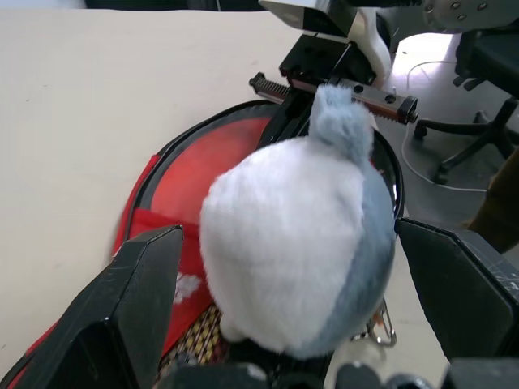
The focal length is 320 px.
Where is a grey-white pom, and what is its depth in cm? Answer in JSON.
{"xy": [296, 244], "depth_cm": 7.9}
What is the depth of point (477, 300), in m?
0.066
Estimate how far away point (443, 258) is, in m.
0.080
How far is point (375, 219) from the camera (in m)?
0.079
